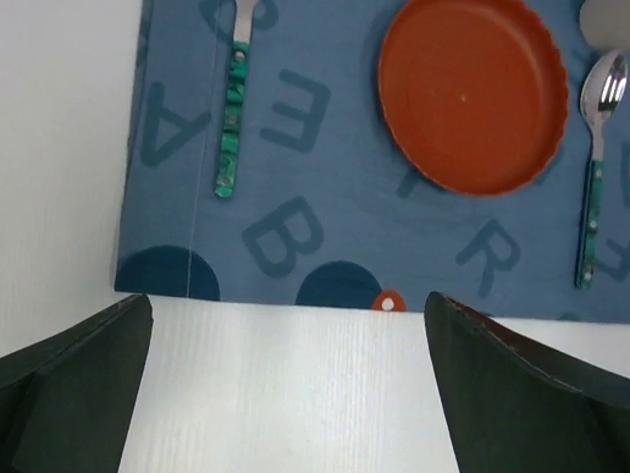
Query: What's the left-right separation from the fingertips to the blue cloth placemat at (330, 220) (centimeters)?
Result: Approximately 3.3 centimeters to the right.
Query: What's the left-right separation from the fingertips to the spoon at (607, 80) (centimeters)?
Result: Approximately 28.2 centimeters to the right.
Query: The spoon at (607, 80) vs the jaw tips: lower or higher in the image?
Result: In the image, the spoon at (607, 80) appears higher than the jaw tips.
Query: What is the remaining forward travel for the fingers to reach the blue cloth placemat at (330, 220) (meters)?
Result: That'd be 0.165 meters.
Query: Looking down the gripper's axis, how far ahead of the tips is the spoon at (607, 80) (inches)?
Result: Looks like 11.8 inches.
